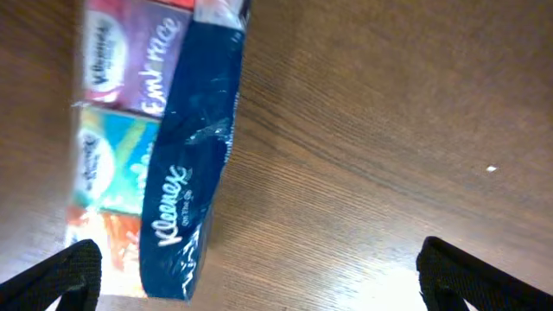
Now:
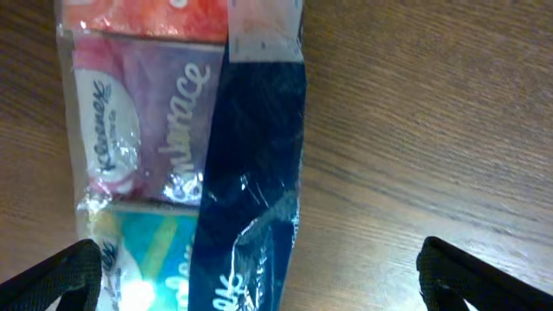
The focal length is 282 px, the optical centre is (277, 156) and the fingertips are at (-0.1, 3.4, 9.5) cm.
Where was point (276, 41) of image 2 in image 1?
[225, 12]
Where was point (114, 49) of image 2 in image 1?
[118, 0]
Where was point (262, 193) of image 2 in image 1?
[206, 113]
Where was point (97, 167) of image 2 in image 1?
[90, 80]
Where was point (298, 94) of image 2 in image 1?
[237, 50]
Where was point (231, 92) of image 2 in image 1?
[192, 41]
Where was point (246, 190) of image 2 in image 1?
[196, 109]
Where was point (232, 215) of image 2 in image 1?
[183, 124]
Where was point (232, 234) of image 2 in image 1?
[182, 138]
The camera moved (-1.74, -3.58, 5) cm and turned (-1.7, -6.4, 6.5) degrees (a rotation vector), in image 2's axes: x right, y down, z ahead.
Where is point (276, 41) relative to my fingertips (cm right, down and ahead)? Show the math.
In image 1: (225, 12)
Lens distortion: small
With the camera's turn undone = (225, 12) rotated by (1.7, 6.4, -6.5) degrees = (240, 9)
Shift in x = 240 - 276 = -36 px
Pixels from centre = 240 - 277 = -37 px
Depth = (focal length * move right - pixels from centre * move ahead) / shift = (282 * (-1.74) - (-37) * 5) / (-36) = (-490.68 - (-185)) / (-36) = -305.68 / (-36) = 8.5 cm
Right of the camera = (x - centre x) * depth / focal length = (276 - 277) * 8.5 / 282 = 0.0 cm
Down from the camera = (y - centre y) * depth / focal length = (41 - 156) * 8.5 / 282 = -3.5 cm
Offset = (right, down, depth) - fingertips = (0.0, -3.5, 8.5) - (-0.1, 3.4, 9.5) = (0.1, -6.9, -1.0) cm
Would closing now pinch that exact spot? no
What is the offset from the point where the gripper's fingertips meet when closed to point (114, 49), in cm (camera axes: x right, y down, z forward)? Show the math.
In image 1: (118, 0)
Lens distortion: small
With the camera's turn undone = (118, 0) rotated by (1.7, 6.4, -6.5) degrees = (139, 15)
Shift in y = 15 - 49 = -34 px
Pixels from centre = 15 - 156 = -141 px
Depth = (focal length * move down - pixels from centre * move ahead) / shift = (282 * (-3.58) - (-141) * 5) / (-34) = (-1009.56 - (-705)) / (-34) = -304.56 / (-34) = 9.0 cm
Right of the camera = (x - centre x) * depth / focal length = (114 - 277) * 9.0 / 282 = -5.2 cm
Down from the camera = (y - centre y) * depth / focal length = (49 - 156) * 9.0 / 282 = -3.4 cm
Offset = (right, down, depth) - fingertips = (-5.2, -3.4, 9.0) - (-0.1, 3.4, 9.5) = (-5.1, -6.8, -0.5) cm
Would closing now pinch that exact spot? no
